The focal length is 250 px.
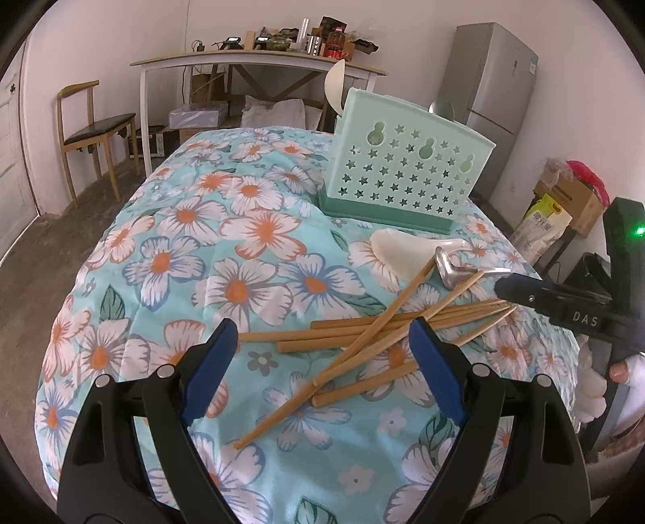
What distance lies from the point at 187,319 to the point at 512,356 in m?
0.268

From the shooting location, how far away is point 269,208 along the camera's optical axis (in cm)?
23.7

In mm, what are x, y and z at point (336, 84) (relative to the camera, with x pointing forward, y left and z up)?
(207, -12, 174)

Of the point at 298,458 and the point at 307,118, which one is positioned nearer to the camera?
the point at 298,458

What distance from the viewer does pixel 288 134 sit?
40.9cm

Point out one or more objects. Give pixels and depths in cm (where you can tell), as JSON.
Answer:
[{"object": "grey fridge", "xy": [496, 73]}, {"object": "metal spoon", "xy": [454, 272], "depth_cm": 23.1}, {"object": "white worktable", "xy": [252, 58], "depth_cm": 76.6}, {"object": "wooden chair", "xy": [93, 125]}, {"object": "white spoon", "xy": [399, 246], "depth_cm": 22.8}, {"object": "mint green utensil holder", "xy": [403, 177], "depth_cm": 25.3}]

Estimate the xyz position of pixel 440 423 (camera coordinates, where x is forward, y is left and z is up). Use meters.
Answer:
(0.119, -0.075, -0.107)

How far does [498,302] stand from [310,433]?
0.230 m

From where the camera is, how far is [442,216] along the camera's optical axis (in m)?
0.295

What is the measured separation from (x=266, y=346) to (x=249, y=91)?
2.230m

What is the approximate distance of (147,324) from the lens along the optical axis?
0.126 meters

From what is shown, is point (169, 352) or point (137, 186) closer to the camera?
point (169, 352)

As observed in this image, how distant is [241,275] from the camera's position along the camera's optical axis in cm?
17.4

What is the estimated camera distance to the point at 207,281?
0.530 feet

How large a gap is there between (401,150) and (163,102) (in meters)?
2.318

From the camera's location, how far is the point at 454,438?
0.110m

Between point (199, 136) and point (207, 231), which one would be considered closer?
point (207, 231)

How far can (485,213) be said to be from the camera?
1776 millimetres
